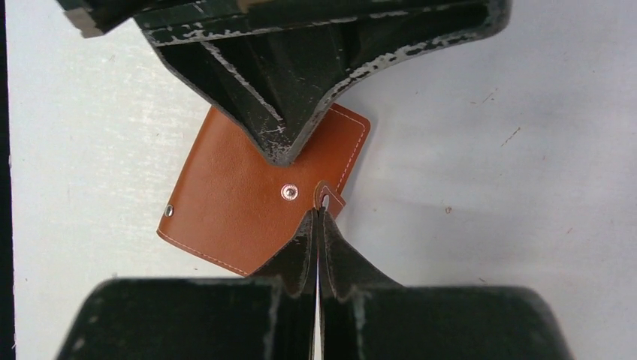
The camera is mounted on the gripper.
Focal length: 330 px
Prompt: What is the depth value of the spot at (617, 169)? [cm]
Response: Its depth is about 21 centimeters.

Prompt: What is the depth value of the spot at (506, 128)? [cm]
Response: Its depth is about 19 centimeters.

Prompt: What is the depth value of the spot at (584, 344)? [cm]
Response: Its depth is about 23 centimeters.

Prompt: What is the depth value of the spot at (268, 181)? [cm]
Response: Its depth is about 17 centimeters.

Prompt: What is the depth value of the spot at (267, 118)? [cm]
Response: Its depth is about 13 centimeters.

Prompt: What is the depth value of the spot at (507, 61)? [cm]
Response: Its depth is about 18 centimeters.

